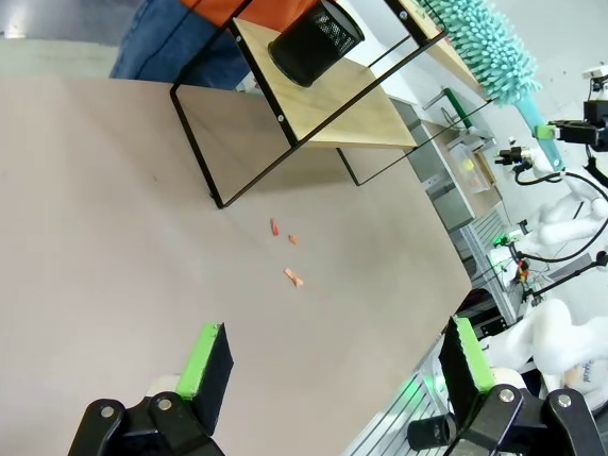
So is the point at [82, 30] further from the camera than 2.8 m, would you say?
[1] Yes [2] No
[2]
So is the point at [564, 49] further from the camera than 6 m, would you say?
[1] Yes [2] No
[2]
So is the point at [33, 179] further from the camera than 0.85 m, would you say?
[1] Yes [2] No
[2]
